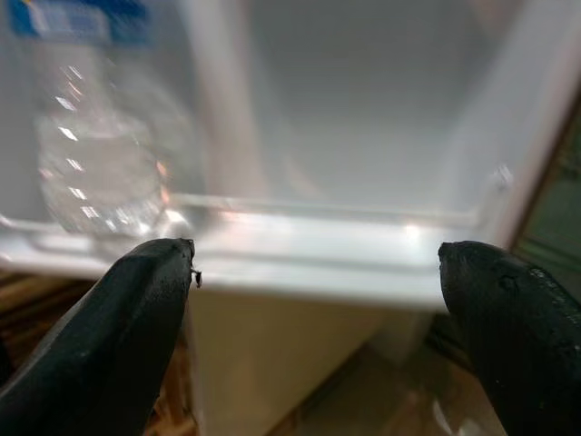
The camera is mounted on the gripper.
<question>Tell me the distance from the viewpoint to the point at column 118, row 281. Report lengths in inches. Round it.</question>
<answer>It's 3 in away.</answer>
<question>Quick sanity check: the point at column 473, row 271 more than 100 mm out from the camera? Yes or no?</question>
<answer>No</answer>
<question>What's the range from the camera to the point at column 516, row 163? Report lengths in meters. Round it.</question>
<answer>Its depth is about 0.17 m.</answer>
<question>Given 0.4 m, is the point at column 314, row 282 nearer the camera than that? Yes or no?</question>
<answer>Yes</answer>
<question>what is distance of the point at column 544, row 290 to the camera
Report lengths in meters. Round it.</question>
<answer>Close to 0.07 m.</answer>
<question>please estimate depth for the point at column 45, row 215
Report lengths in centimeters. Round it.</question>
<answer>About 22 cm.</answer>
